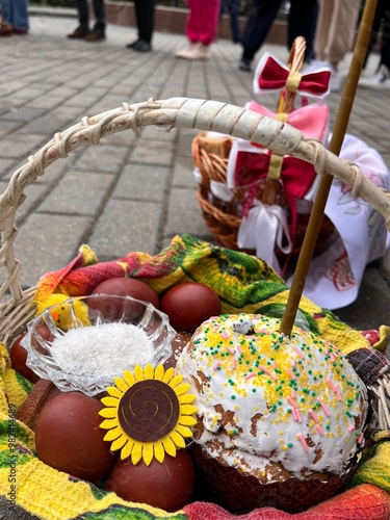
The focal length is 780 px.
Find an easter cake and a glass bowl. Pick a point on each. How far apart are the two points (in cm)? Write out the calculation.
Easter cake: at (273, 412), depth ≈ 46.0 cm
Glass bowl: at (96, 341), depth ≈ 52.6 cm
Offset across the image ≈ 11.9 cm
Depth offset = 52.6 − 46.0 = 6.6 cm
Straight-line distance = √(offset across the image² + depth offset²) = √(11.9² + 6.6²) = 13.6 cm
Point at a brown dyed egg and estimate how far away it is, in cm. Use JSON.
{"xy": [155, 482], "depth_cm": 45.5}
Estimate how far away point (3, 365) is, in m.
0.52
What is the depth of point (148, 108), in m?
0.46
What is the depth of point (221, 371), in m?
0.47
